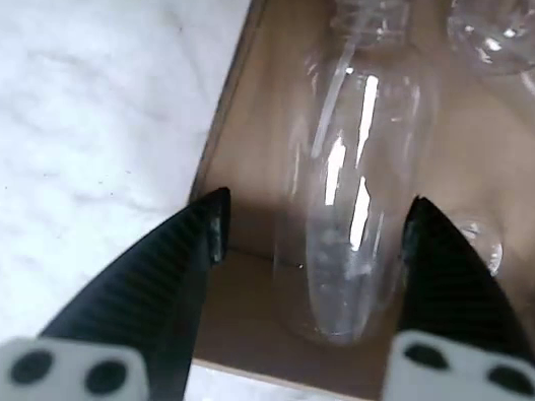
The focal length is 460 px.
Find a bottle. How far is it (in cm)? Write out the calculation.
Pixel: (348, 190)
Opposite edges: (288, 144), (415, 172)
Size in pixels = √((415 - 288)² + (172 - 144)²) = 130 px
Actual size ≈ 4.7 cm
Depth = focal length · actual size / size in pixels = 460 · 4.7 / 130 = 16.6 cm
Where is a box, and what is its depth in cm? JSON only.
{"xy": [485, 161], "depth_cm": 16.5}
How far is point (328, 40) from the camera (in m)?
0.144
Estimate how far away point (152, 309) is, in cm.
9.3
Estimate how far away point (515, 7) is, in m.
0.138
